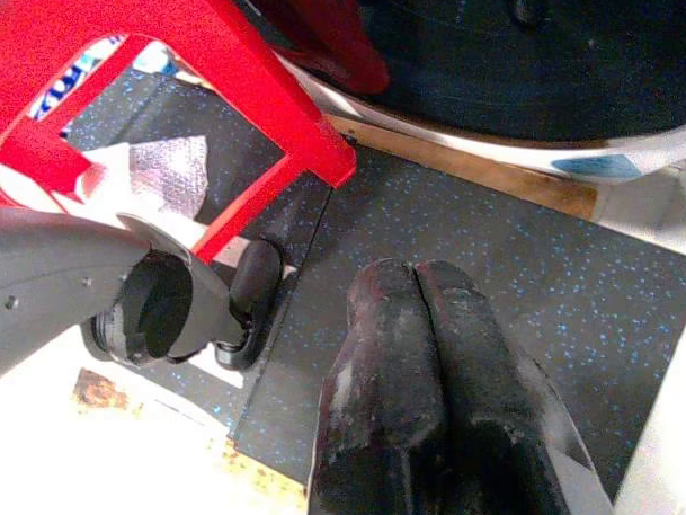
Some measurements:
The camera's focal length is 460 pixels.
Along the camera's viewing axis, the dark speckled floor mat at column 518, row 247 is 0.607 meters out.
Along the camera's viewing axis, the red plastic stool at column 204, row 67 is 0.352 meters out.
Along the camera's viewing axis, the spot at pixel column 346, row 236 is 0.645 meters out.
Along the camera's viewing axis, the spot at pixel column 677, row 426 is 0.555 meters out.
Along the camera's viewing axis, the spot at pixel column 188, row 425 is 0.664 meters out.
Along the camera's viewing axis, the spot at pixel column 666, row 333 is 0.573 meters out.
